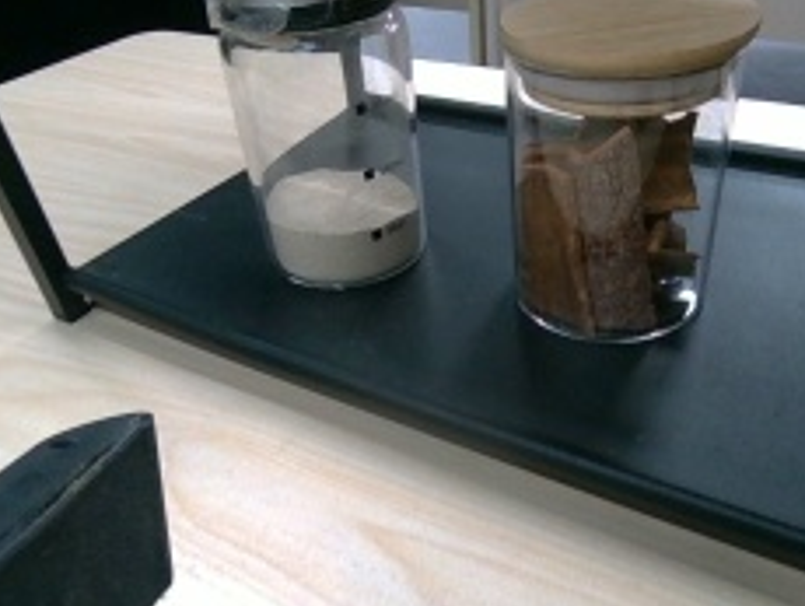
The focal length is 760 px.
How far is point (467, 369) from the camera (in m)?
0.233
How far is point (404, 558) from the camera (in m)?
0.192
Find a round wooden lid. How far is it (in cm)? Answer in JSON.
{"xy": [652, 29], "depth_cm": 18.9}
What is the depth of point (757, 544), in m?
0.184
